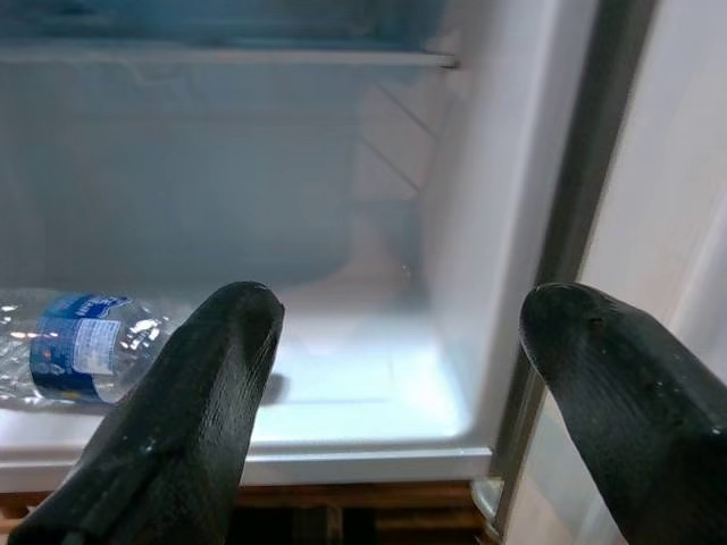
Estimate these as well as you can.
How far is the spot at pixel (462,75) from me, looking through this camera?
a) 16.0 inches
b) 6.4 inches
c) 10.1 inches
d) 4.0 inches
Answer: c) 10.1 inches
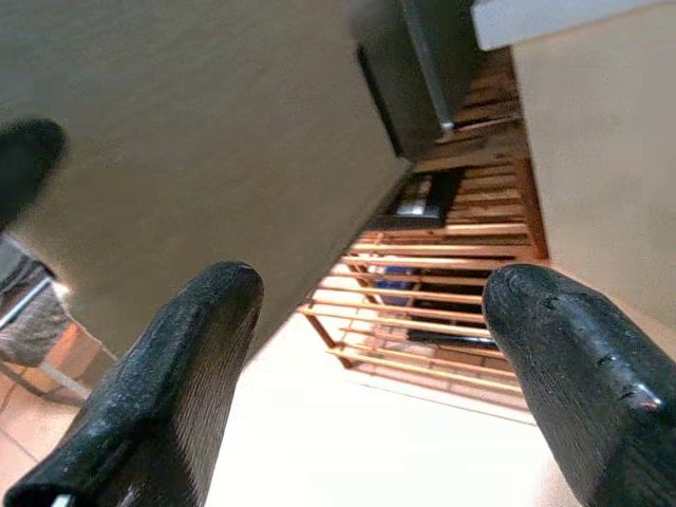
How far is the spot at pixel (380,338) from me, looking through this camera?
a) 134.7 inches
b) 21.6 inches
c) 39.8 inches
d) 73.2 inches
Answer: c) 39.8 inches
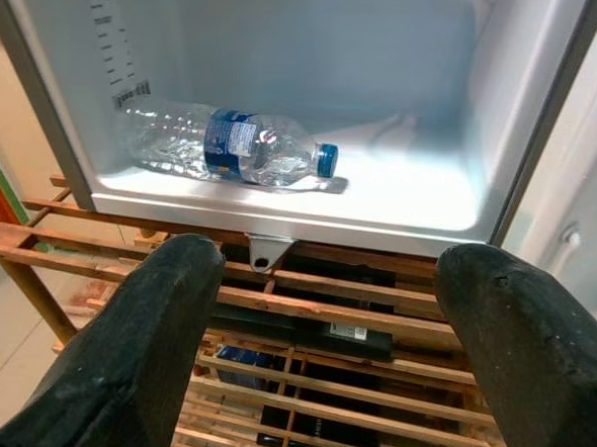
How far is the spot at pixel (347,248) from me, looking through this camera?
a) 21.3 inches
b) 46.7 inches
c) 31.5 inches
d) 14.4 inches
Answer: d) 14.4 inches
